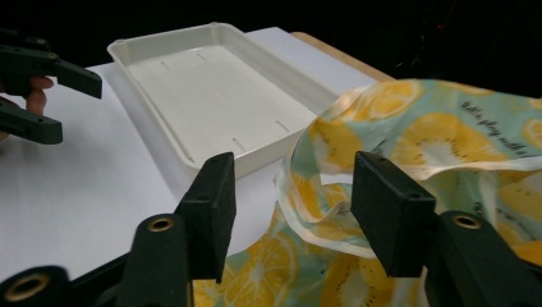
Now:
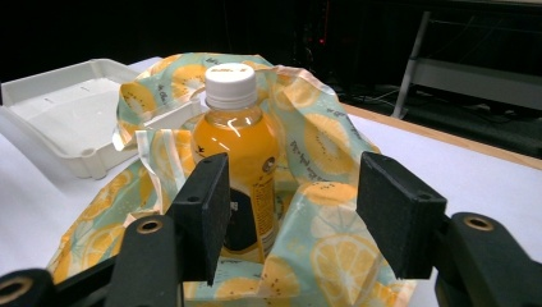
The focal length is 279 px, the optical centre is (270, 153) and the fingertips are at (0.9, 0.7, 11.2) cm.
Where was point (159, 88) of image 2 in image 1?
[379, 144]
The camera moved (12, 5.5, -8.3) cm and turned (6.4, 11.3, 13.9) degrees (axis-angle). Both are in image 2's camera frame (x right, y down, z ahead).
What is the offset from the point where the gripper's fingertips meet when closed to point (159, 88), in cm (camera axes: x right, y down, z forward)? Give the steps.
In image 1: (379, 144)
Lens distortion: small
With the camera's turn undone = (379, 144) rotated by (-6.4, -11.3, -13.9) degrees = (318, 157)
Shift in x = 318 - 159 = 159 px
Pixels from centre = 318 - 270 = 48 px
Depth = (focal length * move right - pixels from centre * move ahead) / shift = (279 * 12 - 48 * (-8.3)) / 159 = (3348 - (-398.4)) / 159 = 3746.4 / 159 = 23.6 cm
Right of the camera = (x - centre x) * depth / focal length = (159 - 270) * 23.6 / 279 = -9.4 cm
Down from the camera = (y - centre y) * depth / focal length = (88 - 153) * 23.6 / 279 = -5.5 cm
Offset = (right, down, depth) - fingertips = (-9.4, -5.5, 23.6) - (0.9, 0.7, 11.2) = (-10.3, -6.2, 12.4) cm
Between the fingers? no
